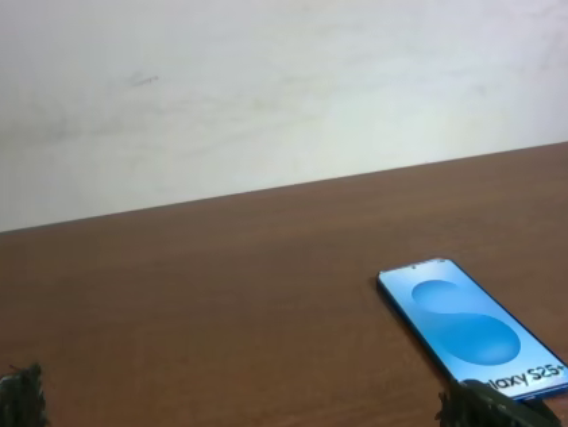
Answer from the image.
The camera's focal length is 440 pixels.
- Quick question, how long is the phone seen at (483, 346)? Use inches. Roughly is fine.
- Looks like 6 in.
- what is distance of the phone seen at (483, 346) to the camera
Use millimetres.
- 316 mm.
